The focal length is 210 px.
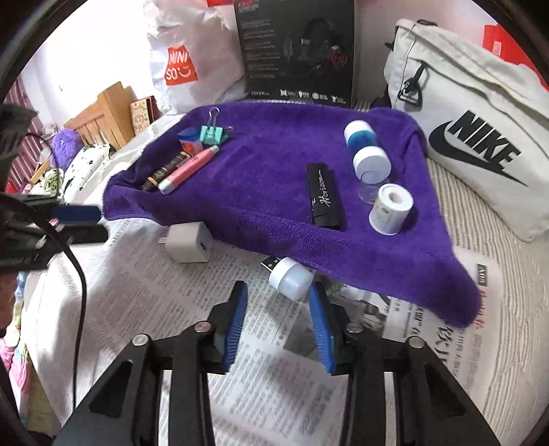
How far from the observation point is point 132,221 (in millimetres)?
204

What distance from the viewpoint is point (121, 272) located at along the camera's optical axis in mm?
162

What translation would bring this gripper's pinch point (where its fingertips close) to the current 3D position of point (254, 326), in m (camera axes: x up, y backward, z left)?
(-0.026, -0.002, 0.018)

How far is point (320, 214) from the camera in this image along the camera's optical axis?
162 millimetres

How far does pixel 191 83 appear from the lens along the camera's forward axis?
30.2 centimetres

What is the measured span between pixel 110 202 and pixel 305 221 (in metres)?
0.230

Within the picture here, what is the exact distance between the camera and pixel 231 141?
26.3 centimetres

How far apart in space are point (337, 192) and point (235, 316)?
14.2 centimetres

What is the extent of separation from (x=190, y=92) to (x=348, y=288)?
0.430 meters

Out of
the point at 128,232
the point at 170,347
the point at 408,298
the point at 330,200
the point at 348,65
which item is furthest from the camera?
the point at 348,65

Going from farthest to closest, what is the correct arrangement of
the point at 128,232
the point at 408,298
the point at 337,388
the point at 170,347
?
1. the point at 128,232
2. the point at 408,298
3. the point at 337,388
4. the point at 170,347

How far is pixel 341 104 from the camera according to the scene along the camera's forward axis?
1.032 feet

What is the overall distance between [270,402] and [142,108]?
918 millimetres

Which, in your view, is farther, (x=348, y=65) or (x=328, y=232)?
(x=348, y=65)

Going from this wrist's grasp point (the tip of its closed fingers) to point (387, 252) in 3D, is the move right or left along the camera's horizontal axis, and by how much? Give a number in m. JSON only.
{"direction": "right", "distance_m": 0.063}

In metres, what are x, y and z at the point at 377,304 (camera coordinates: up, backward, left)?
(-0.050, -0.131, -0.069)

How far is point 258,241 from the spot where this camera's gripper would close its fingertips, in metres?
0.040

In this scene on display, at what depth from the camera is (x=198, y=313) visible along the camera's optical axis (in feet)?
0.456

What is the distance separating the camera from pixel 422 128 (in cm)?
19.7

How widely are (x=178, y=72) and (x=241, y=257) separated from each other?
1.233 ft

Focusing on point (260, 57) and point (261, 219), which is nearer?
point (261, 219)

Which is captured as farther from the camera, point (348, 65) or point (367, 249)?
point (348, 65)

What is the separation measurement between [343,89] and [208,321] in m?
0.378

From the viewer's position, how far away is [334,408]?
0.304ft

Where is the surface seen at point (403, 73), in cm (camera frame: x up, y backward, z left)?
(20.8, -17.9, -16.2)

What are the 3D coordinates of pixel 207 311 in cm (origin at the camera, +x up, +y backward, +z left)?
(-5.6, -14.0, 5.2)

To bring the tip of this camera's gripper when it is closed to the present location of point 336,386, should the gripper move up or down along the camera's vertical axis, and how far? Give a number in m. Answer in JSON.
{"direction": "down", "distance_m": 0.057}
